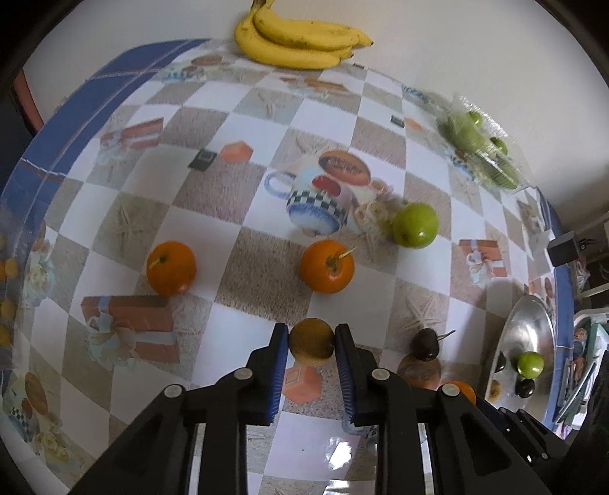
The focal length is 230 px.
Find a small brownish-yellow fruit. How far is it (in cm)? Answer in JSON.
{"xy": [311, 340], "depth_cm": 11.2}
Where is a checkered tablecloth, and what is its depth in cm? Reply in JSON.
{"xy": [247, 278], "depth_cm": 16.5}
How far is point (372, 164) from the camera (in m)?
0.218
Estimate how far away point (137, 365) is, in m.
0.128
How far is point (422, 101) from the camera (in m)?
0.299
